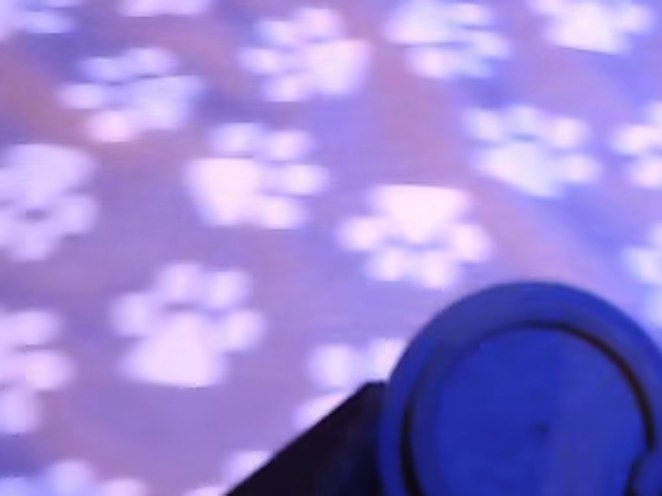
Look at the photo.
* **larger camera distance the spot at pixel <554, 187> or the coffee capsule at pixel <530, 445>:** The spot at pixel <554, 187>
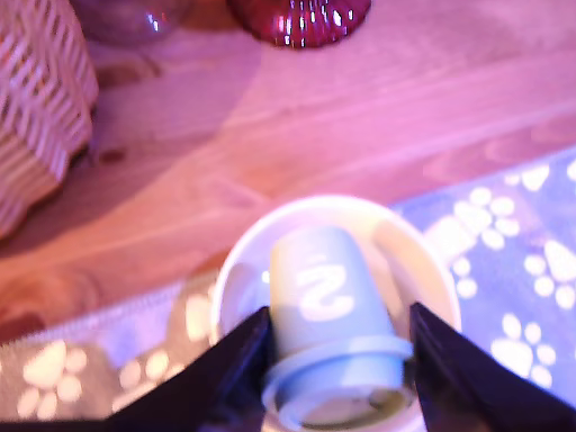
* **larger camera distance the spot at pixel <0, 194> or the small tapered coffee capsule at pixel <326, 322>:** The spot at pixel <0, 194>
